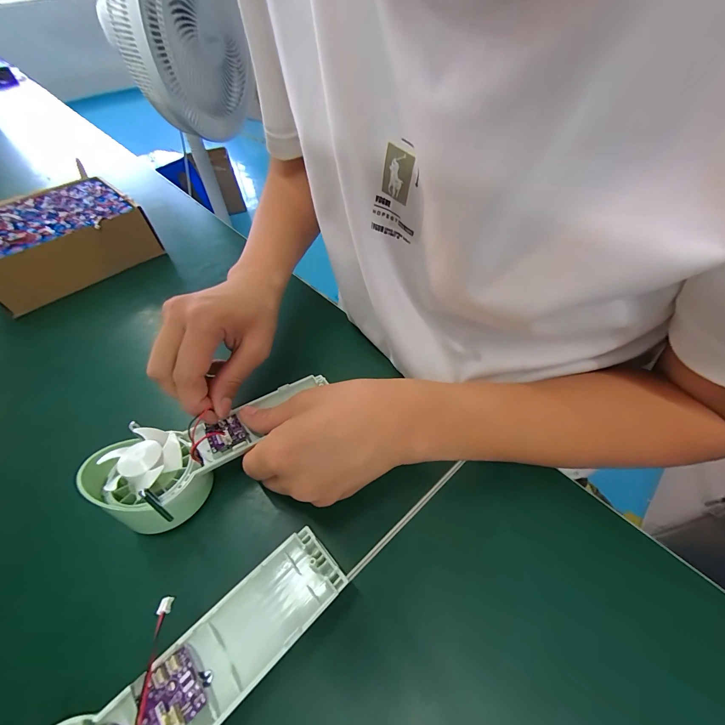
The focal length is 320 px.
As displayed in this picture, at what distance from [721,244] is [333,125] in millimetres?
196

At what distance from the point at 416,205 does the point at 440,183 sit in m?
0.037

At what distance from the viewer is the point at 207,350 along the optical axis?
22.2cm

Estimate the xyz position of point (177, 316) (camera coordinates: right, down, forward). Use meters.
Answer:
(-0.131, -0.032, 0.224)

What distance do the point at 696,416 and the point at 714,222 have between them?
0.469 ft

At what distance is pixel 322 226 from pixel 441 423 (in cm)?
20.4

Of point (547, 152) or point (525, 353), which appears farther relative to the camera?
point (525, 353)

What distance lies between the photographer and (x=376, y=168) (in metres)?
0.203

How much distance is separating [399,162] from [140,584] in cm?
33.0

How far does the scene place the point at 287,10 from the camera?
19.8 cm

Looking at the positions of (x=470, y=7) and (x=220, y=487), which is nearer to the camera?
(x=470, y=7)

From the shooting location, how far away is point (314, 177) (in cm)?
26.3

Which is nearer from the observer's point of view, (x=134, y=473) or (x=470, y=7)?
(x=470, y=7)

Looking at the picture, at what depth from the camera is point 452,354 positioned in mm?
257

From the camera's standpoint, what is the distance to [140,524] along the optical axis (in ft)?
0.711

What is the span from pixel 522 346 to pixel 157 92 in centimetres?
80.8

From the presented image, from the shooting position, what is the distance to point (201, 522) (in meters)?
0.228

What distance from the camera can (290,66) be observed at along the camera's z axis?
0.216m

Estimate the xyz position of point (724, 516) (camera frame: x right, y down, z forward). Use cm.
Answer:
(71.7, 30.4, 62.8)

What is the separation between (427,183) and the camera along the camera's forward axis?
6.86 inches

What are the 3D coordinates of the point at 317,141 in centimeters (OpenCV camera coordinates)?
(-3.4, -16.7, 24.0)

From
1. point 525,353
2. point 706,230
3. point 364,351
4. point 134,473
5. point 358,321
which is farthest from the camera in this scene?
point 364,351

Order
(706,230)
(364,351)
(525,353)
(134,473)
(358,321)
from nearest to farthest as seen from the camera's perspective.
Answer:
(706,230) → (134,473) → (525,353) → (358,321) → (364,351)
